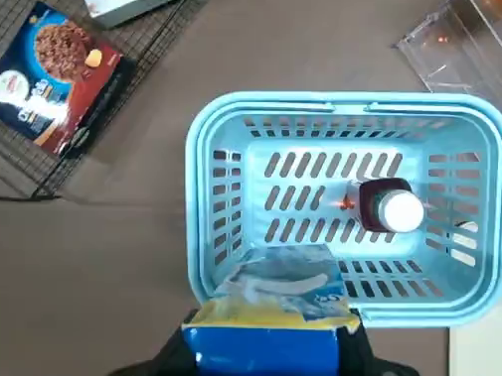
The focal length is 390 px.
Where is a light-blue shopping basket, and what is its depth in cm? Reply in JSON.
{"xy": [273, 157], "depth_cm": 54.5}
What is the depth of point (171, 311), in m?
0.570
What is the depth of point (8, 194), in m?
0.550
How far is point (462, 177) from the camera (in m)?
0.440
